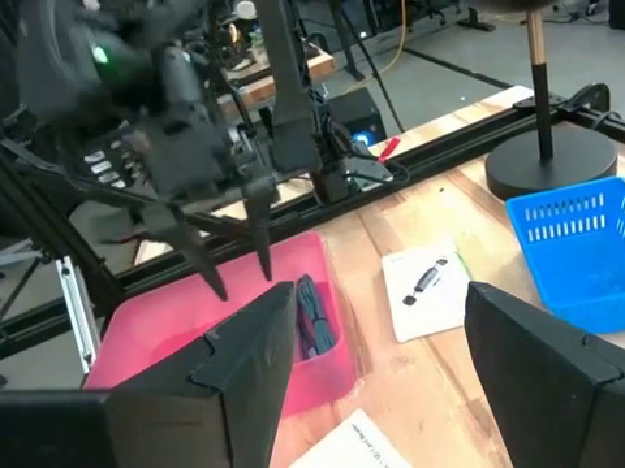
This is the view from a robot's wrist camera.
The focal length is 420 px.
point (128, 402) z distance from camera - 4.0 centimeters.
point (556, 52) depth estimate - 292.1 centimeters.
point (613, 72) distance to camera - 239.1 centimeters.
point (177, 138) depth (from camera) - 28.4 centimeters.
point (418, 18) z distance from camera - 443.0 centimeters.
